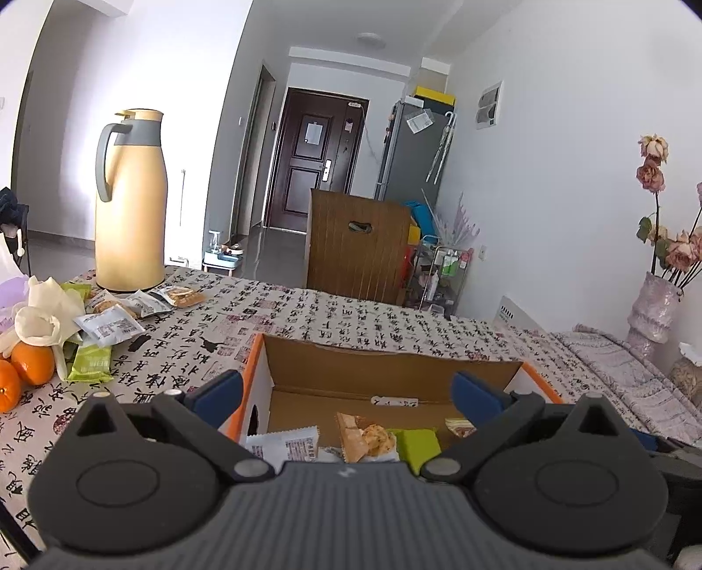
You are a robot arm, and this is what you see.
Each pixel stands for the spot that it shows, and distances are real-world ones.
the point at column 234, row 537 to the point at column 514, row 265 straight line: 173.9cm
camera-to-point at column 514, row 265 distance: 153.2cm
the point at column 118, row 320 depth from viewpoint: 33.9cm
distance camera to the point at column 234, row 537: 3.9cm
